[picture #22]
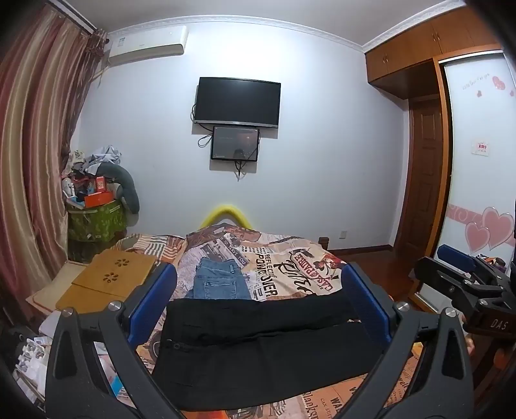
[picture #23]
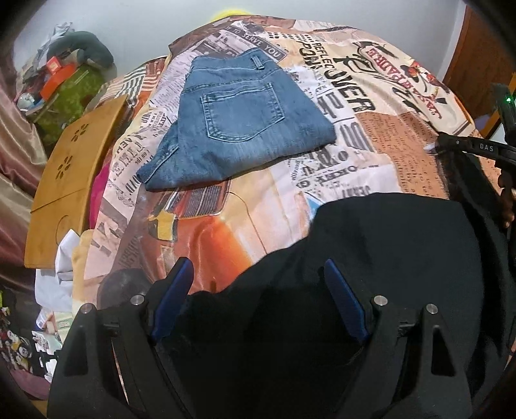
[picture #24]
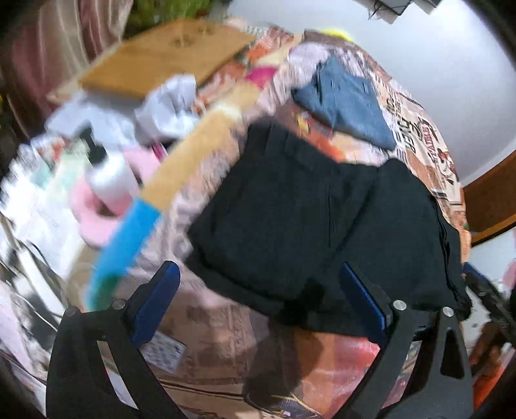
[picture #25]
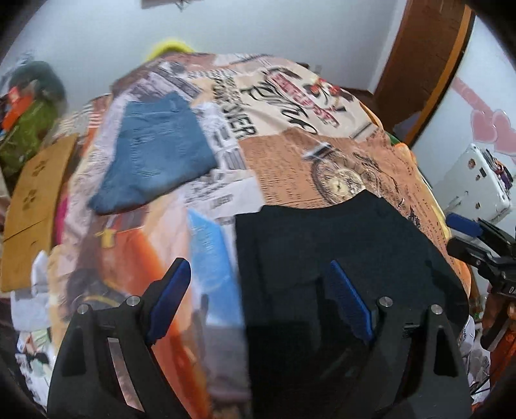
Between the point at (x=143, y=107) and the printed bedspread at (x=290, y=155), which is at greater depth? point at (x=143, y=107)
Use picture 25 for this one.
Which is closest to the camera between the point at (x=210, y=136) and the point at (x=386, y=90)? point at (x=210, y=136)
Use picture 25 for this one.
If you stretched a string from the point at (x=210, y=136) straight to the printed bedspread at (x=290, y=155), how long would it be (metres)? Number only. 0.16
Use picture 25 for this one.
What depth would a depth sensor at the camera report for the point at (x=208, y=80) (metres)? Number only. 0.48
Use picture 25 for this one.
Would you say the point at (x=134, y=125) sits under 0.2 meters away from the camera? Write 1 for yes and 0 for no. 0
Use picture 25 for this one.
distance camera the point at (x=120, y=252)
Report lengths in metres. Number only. 0.24
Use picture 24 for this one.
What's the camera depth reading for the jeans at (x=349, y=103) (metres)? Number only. 0.38
